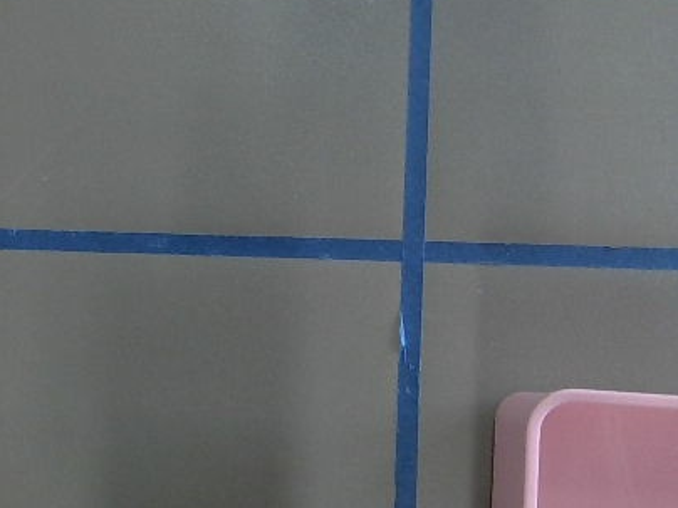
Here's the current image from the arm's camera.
Can you tell how far the spot at (613, 383) is from the camera? Roughly is fine.
Answer:
36 cm
If I'm looking through this camera, how far away is the spot at (202, 163)? Roughly is fine.
Answer:
37 cm
For this image, determine the depth of the spot at (596, 274). Roughly is fine.
Answer:
36 cm
From the spot at (596, 274), how far is the spot at (613, 383)? Roughly is fine.
Answer:
5 cm
